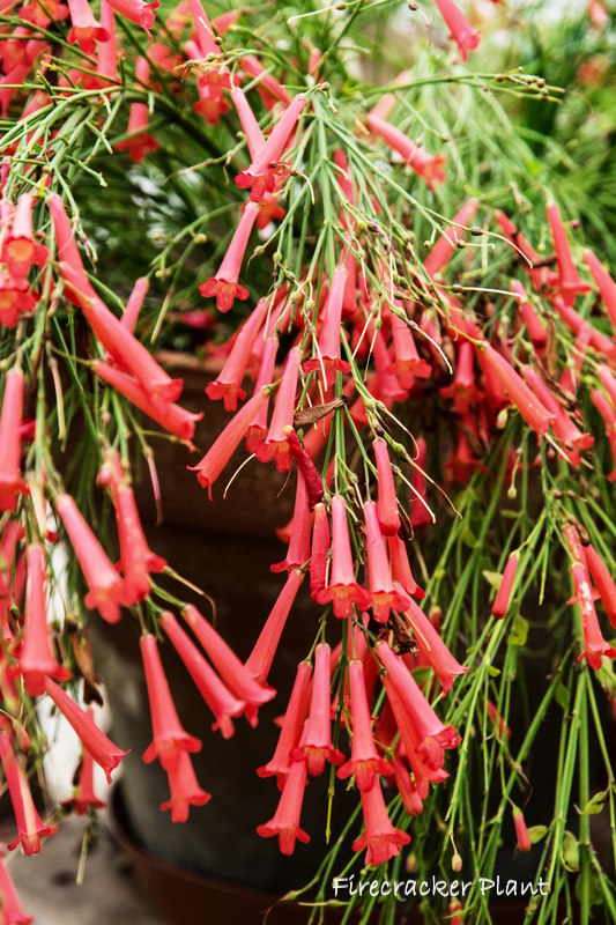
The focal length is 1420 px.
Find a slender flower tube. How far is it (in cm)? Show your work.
Position in the image: (37, 629)
Edges: (32, 545), (39, 695)
Apparent size = sqrt((39 - 32)^2 + (695 - 545)^2) = 150 px
True size: about 2.6 cm
Depth = focal length * true size / apparent size = 1420 * 2.6 / 150 = 24.6 cm
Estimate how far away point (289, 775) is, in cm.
28.9
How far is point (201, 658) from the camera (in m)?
0.283
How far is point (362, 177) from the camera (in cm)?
32.0
